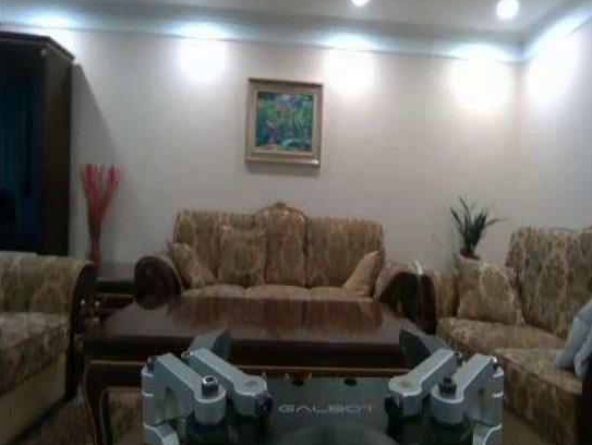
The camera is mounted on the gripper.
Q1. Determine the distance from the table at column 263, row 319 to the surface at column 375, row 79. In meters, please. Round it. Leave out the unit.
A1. 2.6

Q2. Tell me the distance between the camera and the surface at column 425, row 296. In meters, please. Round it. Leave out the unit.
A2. 2.7

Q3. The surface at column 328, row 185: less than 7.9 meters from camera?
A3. Yes

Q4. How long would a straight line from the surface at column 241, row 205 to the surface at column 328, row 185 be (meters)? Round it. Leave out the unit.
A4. 0.9

